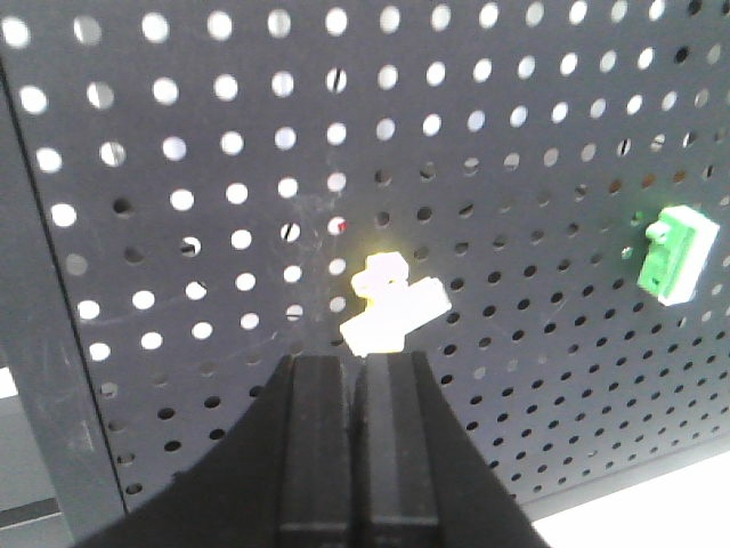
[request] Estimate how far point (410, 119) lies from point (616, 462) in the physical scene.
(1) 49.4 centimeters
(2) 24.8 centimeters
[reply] 2
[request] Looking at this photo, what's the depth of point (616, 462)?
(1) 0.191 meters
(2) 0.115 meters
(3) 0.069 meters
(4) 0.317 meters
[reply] 4
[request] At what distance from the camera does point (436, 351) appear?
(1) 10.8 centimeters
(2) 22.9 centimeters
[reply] 2
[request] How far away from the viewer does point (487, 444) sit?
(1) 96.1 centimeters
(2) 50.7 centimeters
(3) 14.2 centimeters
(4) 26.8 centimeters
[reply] 4
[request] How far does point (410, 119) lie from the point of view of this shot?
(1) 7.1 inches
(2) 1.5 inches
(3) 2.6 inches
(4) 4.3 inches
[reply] 1
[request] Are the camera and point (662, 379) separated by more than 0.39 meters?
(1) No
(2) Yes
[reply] 1
